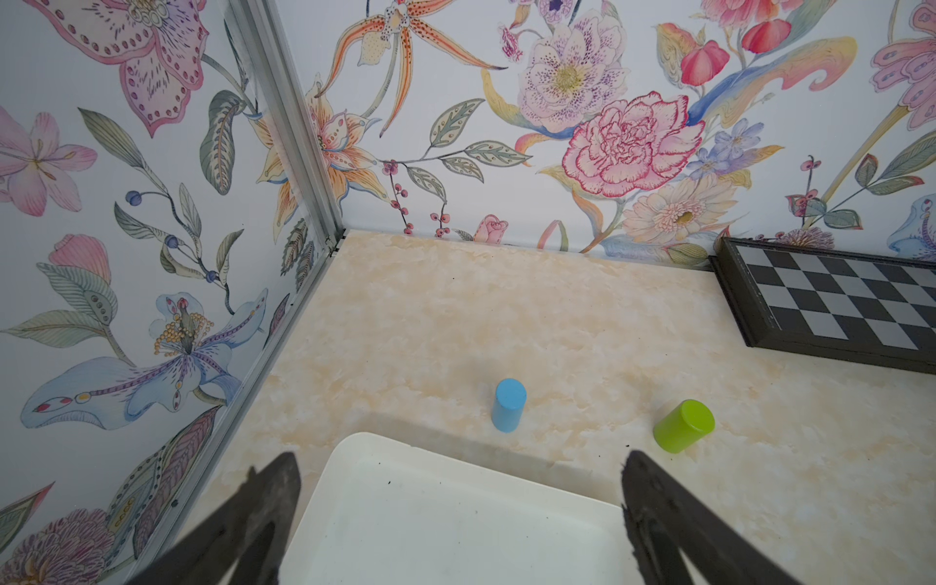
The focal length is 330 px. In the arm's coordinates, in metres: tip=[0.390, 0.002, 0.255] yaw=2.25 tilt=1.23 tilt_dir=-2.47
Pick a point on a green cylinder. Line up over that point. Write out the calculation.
Green cylinder: at (687, 423)
Spot straight below the gripper: (458, 565)
Gap right in the image ≈ 0.207 m
Gap up in the image ≈ 0.091 m
Image right, in the arm's axes = (cos(yaw), sin(yaw)) = (cos(2.25), sin(2.25)) = (-0.628, 0.778)
Image up, in the arm's axes = (-sin(yaw), cos(yaw)) = (-0.778, -0.628)
Move = gap right × image right + gap up × image up = 0.207 × (-0.628, 0.778) + 0.091 × (-0.778, -0.628) = (-0.201, 0.104) m
Goal = tip + move = (0.390, 0.002) + (-0.201, 0.104) = (0.189, 0.106) m
Length of the move = √((-0.201)² + 0.104²) = 0.226 m
Already lined up (within 0.02 m)? 0.226 ≥ 0.02, so no
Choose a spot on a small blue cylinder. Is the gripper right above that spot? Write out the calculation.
Small blue cylinder: at (512, 393)
Spot straight below the gripper: (458, 565)
Gap right in the image ≈ 0.050 m
Gap up in the image ≈ 0.116 m
Image right, in the arm's axes = (cos(yaw), sin(yaw)) = (cos(2.25), sin(2.25)) = (-0.628, 0.778)
Image up, in the arm's axes = (-sin(yaw), cos(yaw)) = (-0.778, -0.628)
Move = gap right × image right + gap up × image up = 0.050 × (-0.628, 0.778) + 0.116 × (-0.778, -0.628) = (-0.122, -0.034) m
Goal = tip + move = (0.390, 0.002) + (-0.122, -0.034) = (0.268, -0.032) m
Length of the move = √((-0.122)² + (-0.034)²) = 0.127 m
Lined up (within 0.02 m)? 0.127 ≥ 0.02, so no
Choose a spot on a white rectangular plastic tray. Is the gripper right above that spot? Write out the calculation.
White rectangular plastic tray: at (411, 516)
Spot straight below the gripper: (458, 565)
Gap right in the image ≈ -0.042 m
Gap up in the image ≈ 0.033 m
Image right, in the arm's axes = (cos(yaw), sin(yaw)) = (cos(2.25), sin(2.25)) = (-0.628, 0.778)
Image up, in the arm's axes = (-sin(yaw), cos(yaw)) = (-0.778, -0.628)
Move = gap right × image right + gap up × image up = -0.042 × (-0.628, 0.778) + 0.033 × (-0.778, -0.628) = (0.001, -0.053) m
Goal = tip + move = (0.390, 0.002) + (0.001, -0.053) = (0.391, -0.051) m
Length of the move = √(0.001² + (-0.053)²) = 0.053 m
Lined up (within 0.02 m)? 0.053 ≥ 0.02, so no
